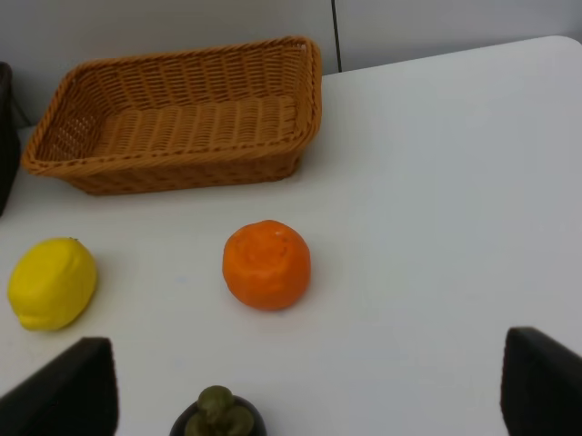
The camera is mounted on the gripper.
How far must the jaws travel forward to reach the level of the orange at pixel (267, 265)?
27.3 cm.
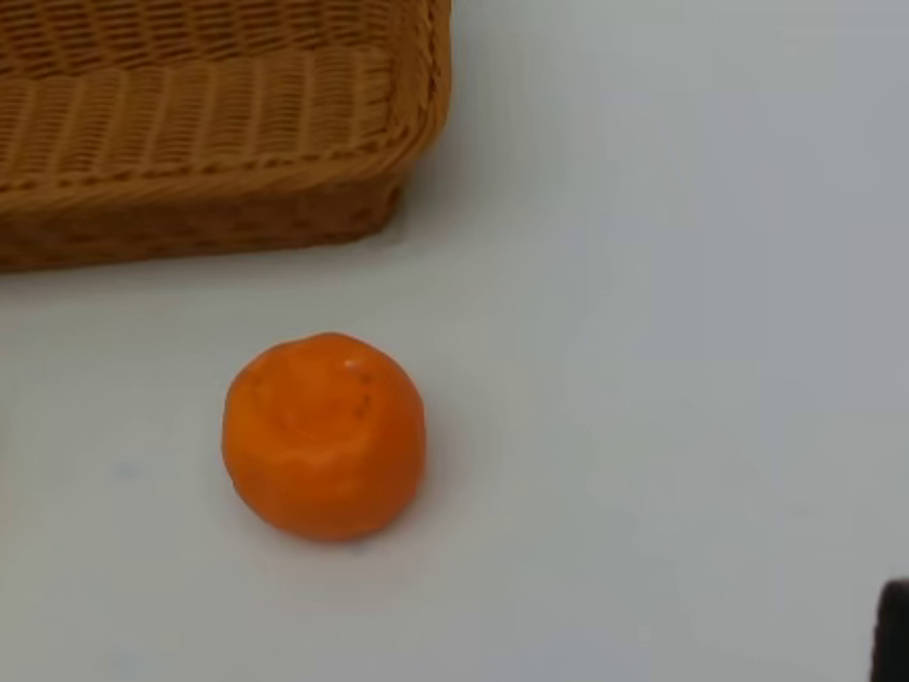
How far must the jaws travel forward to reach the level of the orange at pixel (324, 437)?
27.3 cm.
